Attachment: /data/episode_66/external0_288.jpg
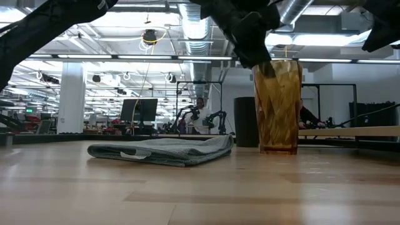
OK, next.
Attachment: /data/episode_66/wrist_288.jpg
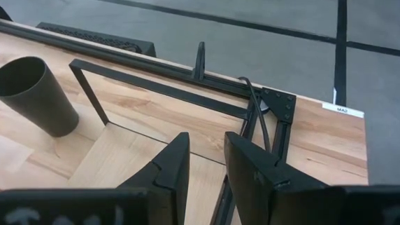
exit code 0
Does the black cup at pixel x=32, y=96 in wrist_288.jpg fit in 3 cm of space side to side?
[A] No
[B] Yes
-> A
